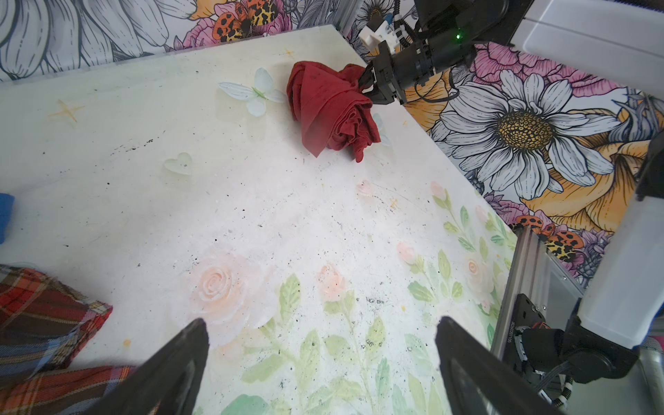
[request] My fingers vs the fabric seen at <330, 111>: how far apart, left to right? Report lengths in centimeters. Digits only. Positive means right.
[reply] 1.6
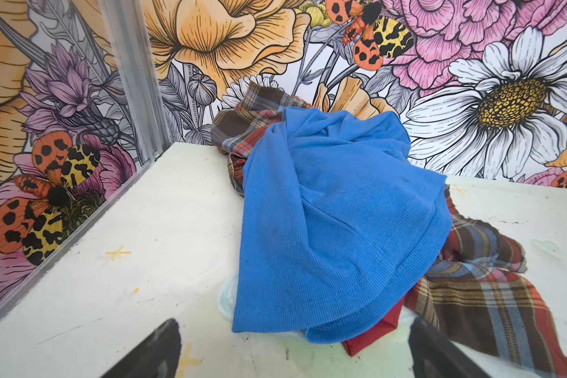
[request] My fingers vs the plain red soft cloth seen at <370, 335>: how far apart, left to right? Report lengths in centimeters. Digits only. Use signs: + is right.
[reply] 6.5
